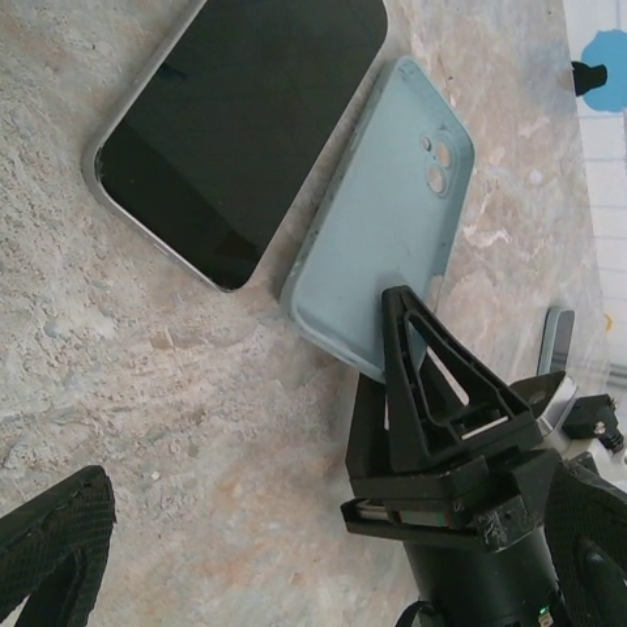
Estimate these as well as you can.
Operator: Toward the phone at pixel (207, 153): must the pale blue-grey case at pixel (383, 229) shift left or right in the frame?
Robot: left
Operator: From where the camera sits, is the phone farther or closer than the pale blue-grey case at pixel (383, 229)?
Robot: closer
